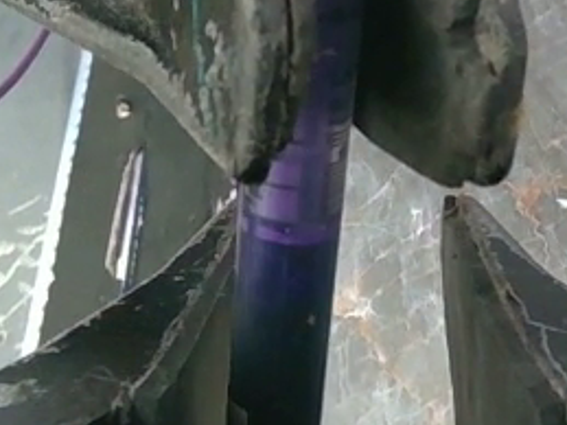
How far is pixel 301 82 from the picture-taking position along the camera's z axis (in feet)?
0.21

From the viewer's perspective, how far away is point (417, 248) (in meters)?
0.37

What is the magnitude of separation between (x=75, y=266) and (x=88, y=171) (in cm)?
5.6

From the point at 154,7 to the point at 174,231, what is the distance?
36.4 centimetres

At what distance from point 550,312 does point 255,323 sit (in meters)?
0.03

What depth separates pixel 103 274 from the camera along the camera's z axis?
18.64 inches

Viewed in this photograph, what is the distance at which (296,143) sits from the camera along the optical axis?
86 mm

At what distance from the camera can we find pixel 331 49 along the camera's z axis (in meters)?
0.08

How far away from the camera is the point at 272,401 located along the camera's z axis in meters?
0.10

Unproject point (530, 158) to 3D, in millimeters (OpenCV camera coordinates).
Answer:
(95, -21, 354)

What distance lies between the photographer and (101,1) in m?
0.12

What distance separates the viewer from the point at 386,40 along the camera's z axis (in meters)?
0.08

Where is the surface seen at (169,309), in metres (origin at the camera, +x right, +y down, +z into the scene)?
(-0.011, 0.010, 0.099)

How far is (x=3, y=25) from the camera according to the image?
65.3cm

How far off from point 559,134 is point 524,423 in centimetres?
28.5

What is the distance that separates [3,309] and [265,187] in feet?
1.47

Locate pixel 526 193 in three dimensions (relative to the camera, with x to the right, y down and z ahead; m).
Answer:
(0.092, -0.007, 0.350)
